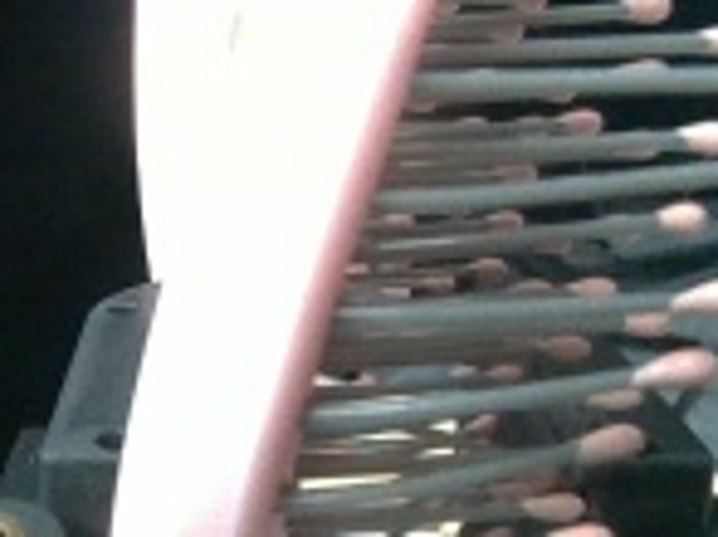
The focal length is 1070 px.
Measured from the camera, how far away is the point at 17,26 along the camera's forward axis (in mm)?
1211

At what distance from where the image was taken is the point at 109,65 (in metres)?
1.312

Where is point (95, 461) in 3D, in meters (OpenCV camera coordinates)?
(-0.019, 0.014, 0.076)

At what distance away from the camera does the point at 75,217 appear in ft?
4.264

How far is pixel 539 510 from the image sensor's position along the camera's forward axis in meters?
0.076

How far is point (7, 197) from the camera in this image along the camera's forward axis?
1227 millimetres

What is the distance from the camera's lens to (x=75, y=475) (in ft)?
0.248

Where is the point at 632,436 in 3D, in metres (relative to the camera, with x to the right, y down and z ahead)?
(0.019, 0.012, 0.077)

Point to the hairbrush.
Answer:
(285,222)

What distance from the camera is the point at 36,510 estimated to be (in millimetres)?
73

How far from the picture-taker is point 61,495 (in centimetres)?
7.6
